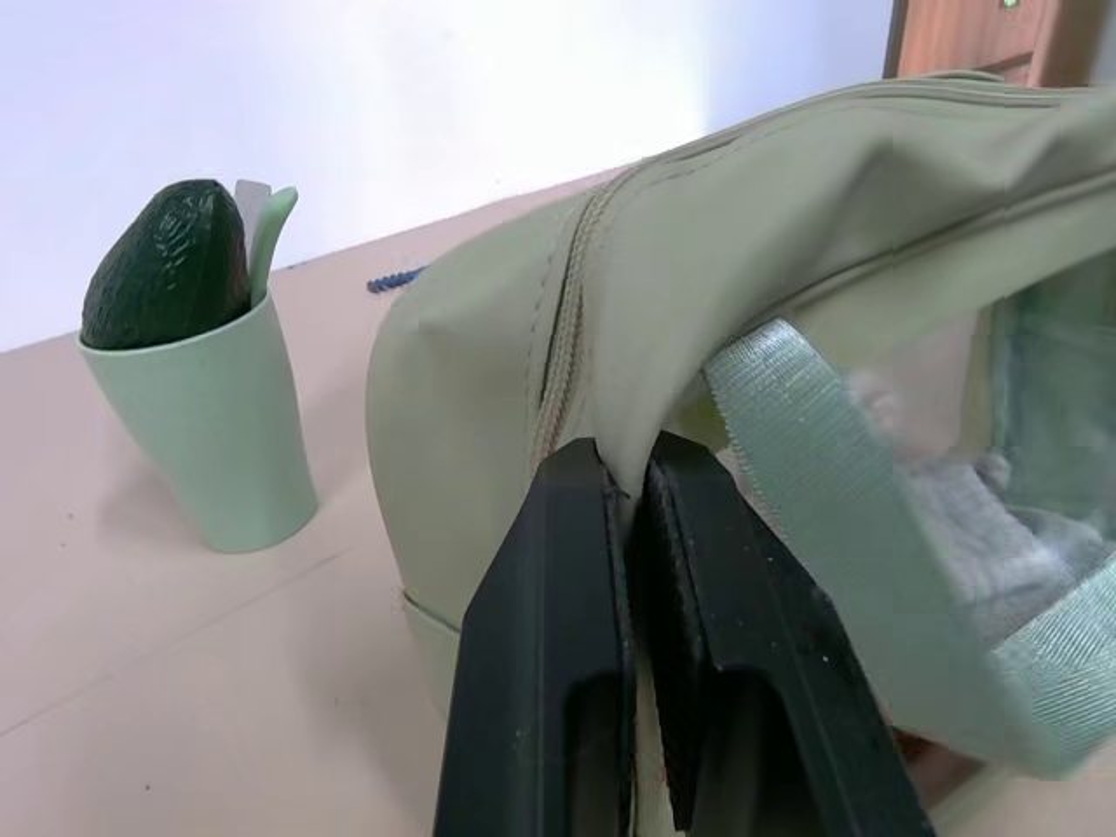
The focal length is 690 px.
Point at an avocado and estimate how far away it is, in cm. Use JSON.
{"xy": [166, 262], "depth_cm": 24.6}
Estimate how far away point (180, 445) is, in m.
0.272
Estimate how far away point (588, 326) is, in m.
0.105
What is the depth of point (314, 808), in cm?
20.2
